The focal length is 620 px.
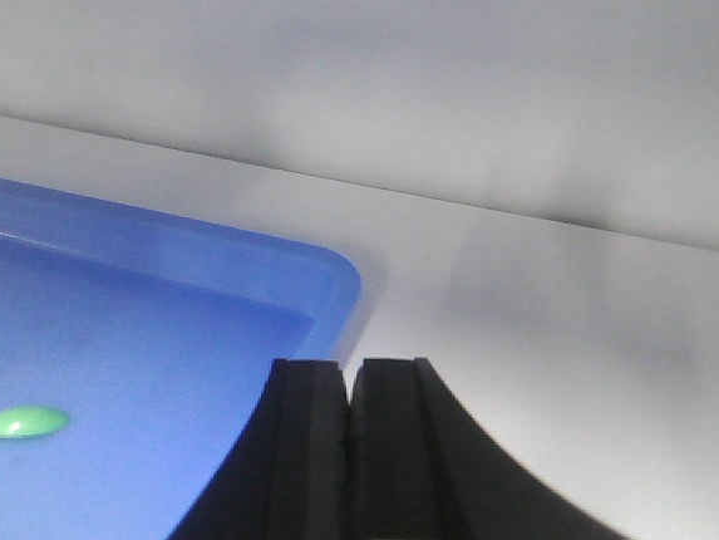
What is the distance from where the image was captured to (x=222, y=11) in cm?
43.8

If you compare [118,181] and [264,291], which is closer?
[264,291]

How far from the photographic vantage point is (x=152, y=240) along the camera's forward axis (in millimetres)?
354

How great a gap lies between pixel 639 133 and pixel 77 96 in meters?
0.442

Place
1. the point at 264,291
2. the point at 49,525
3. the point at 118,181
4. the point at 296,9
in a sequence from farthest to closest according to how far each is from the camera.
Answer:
the point at 118,181 > the point at 296,9 > the point at 264,291 > the point at 49,525

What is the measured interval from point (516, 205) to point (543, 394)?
0.584 ft

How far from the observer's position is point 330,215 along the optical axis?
0.436 metres

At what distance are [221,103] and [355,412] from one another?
42.1 centimetres

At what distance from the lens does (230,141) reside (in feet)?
1.635

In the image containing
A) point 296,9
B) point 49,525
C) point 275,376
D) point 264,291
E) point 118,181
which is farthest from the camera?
point 118,181

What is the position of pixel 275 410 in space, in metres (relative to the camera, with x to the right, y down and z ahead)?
(-0.014, 0.023, 0.102)

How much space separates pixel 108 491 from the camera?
243 mm

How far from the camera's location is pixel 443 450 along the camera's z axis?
0.087 m

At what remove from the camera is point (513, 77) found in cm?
40.0

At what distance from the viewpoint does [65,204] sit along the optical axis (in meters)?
0.365

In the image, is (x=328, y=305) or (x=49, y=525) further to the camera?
(x=328, y=305)

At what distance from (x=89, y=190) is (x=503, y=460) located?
42.6cm

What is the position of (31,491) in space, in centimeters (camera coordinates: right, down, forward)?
(-12.6, 8.5, 24.3)

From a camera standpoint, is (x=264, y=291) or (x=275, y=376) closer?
(x=275, y=376)

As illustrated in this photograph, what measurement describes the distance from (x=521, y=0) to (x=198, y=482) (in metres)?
0.320

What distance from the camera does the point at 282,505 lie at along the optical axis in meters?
0.081

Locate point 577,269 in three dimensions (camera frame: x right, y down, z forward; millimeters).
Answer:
(138, -1, 397)

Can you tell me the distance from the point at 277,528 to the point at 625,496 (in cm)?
23.2
